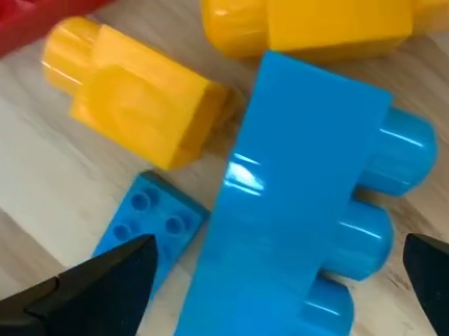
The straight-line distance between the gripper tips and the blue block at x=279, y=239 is 0.2 inches.
